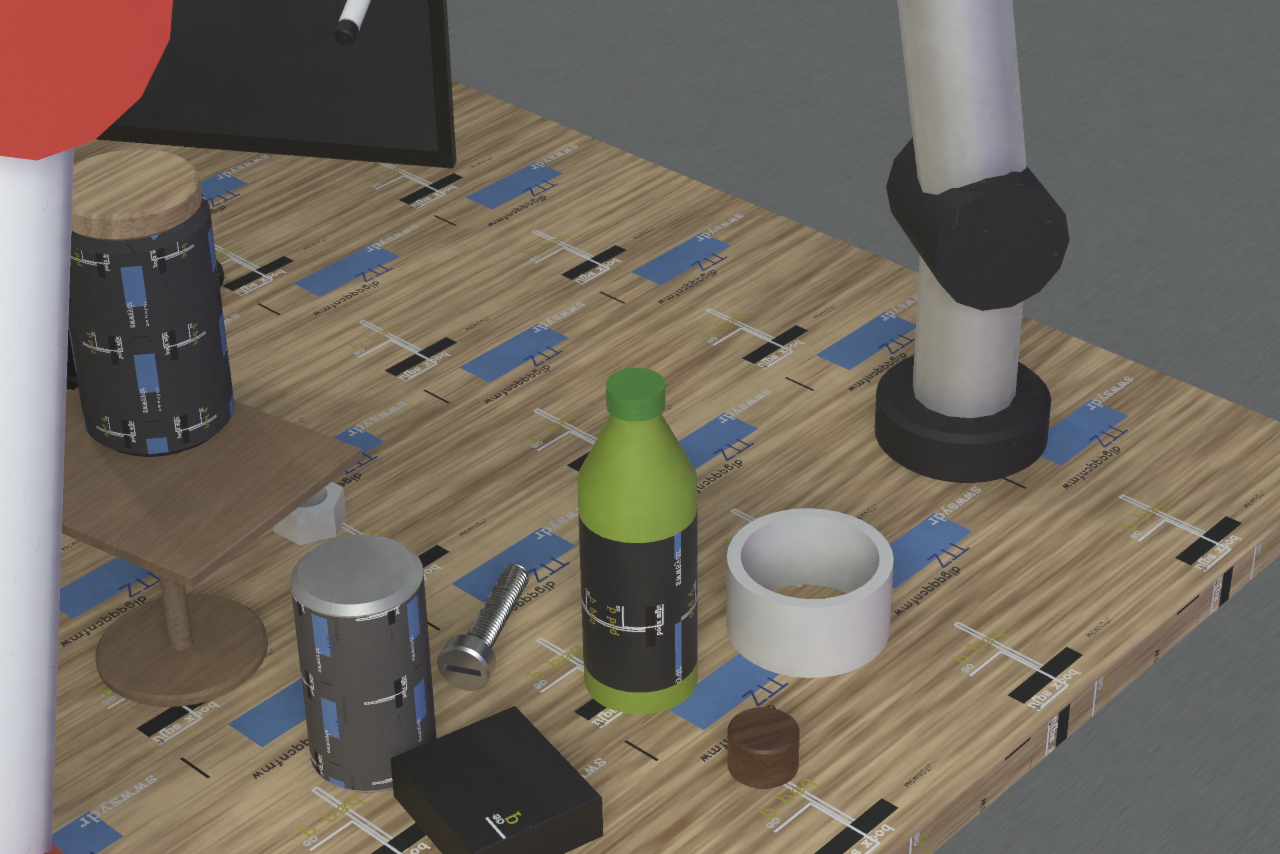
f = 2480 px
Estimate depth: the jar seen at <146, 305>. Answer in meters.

1.25 m

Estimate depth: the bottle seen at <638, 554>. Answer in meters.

1.27 m

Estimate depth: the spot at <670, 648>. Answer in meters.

1.31 m

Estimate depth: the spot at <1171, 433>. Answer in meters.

1.54 m

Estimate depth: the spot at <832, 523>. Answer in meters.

1.39 m

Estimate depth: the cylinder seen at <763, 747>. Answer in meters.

1.26 m

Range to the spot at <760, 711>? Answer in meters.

1.28 m

